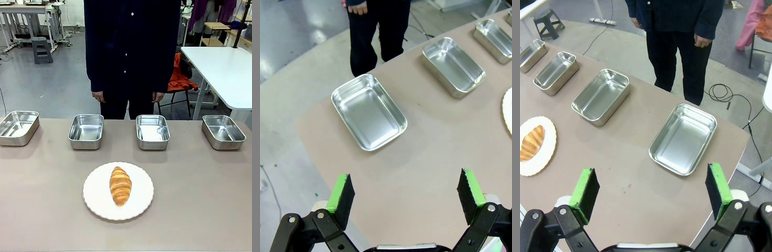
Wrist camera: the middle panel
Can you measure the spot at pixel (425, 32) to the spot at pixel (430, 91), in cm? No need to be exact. 153 cm.
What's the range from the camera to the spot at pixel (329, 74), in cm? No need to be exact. 160 cm.
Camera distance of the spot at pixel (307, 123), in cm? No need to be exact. 48 cm.
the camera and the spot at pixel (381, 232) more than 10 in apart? Yes.
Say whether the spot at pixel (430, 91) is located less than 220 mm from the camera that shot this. No.
